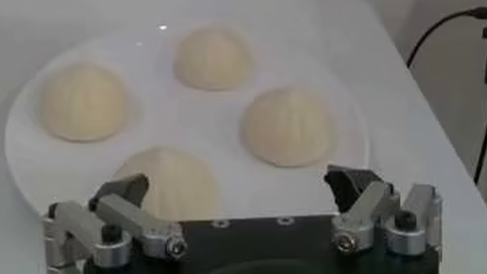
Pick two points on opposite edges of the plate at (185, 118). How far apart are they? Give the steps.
True size ~ 31.5 cm
Edges: (8, 120), (364, 120)
Apparent size = 364 - 8 = 356 px
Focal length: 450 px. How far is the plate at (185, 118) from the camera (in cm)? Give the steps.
Distance = focal length * true size / apparent size = 450 * 31.5 / 356 = 39.8 cm
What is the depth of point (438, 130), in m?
0.45
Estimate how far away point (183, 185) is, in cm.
31.0
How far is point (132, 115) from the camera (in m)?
0.42
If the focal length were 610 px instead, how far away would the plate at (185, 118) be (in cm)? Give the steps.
Distance = focal length * true size / apparent size = 610 * 31.5 / 356 = 54.0 cm
